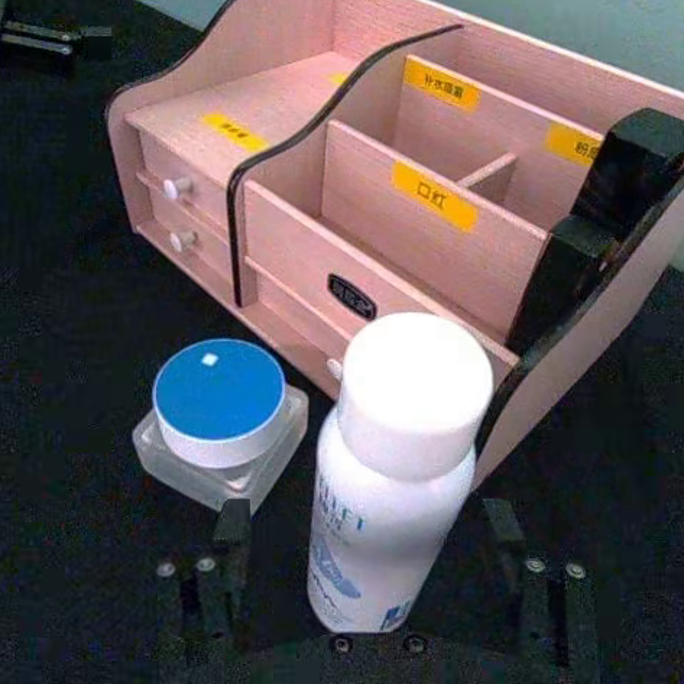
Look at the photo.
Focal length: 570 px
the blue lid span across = 2.1 inches
